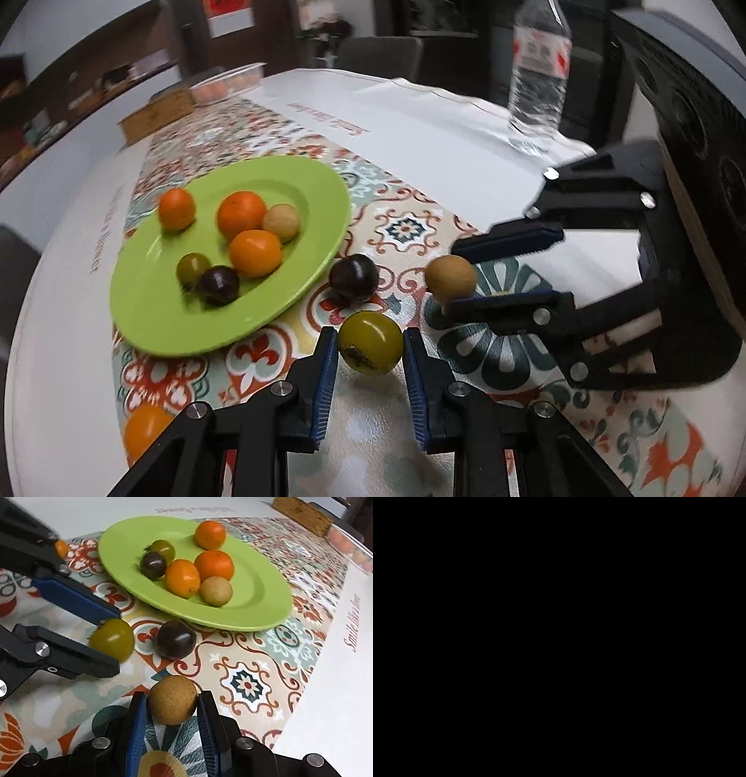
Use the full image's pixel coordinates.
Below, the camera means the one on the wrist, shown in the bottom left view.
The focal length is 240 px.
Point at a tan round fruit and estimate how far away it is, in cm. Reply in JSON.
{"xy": [173, 698], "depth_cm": 11.8}
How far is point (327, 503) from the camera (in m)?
1.339
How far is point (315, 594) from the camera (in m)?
0.333
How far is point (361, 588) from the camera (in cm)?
49.0
